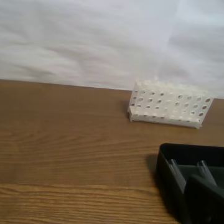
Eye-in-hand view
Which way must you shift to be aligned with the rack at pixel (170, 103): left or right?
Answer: right
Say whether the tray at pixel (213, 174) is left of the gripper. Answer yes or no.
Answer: No.
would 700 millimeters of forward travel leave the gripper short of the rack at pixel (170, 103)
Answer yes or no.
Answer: No.
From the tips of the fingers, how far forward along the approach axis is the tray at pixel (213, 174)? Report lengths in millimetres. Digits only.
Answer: 211
